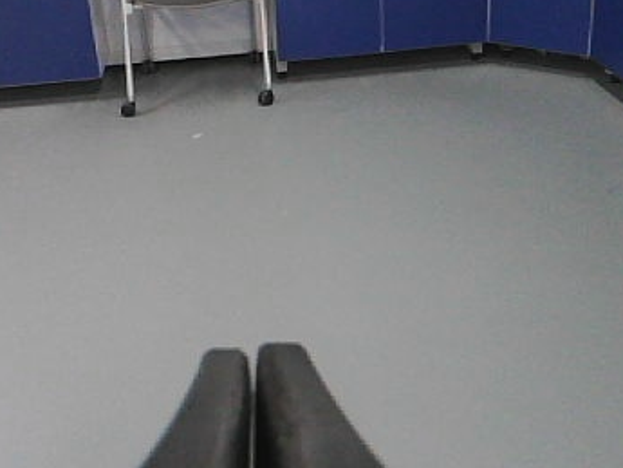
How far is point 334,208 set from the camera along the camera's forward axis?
92.24 inches

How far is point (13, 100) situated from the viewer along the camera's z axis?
10.947 feet

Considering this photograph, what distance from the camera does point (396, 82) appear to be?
3244 millimetres

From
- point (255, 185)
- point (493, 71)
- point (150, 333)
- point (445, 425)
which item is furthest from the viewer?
point (493, 71)

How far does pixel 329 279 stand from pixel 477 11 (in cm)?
163.7

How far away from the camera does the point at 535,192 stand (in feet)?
7.74

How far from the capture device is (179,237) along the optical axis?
223.0 centimetres

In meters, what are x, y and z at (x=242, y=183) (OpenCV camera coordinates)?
(-0.194, -0.143, 2.517)

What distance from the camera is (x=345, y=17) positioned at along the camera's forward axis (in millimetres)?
3197

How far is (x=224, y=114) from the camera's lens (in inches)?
119.51

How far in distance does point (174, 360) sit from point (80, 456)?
0.29m

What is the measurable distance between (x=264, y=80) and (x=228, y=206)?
36.13 inches

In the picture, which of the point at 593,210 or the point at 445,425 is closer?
the point at 445,425

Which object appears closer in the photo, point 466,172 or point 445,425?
point 445,425

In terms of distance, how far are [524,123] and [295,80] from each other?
3.036 ft

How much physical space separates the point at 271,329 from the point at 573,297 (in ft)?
2.06

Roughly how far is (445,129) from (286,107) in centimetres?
57.6

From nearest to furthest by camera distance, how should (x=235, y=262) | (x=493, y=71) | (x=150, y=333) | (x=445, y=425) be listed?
(x=445, y=425) < (x=150, y=333) < (x=235, y=262) < (x=493, y=71)

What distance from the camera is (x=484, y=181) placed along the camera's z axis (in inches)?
96.43

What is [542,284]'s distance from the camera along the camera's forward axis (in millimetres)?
1962

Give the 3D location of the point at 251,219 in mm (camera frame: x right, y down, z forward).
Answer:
(-155, -38, 2309)

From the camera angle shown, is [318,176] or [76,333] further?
[318,176]

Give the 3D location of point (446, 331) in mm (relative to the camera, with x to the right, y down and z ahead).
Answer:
(268, 193, 1822)
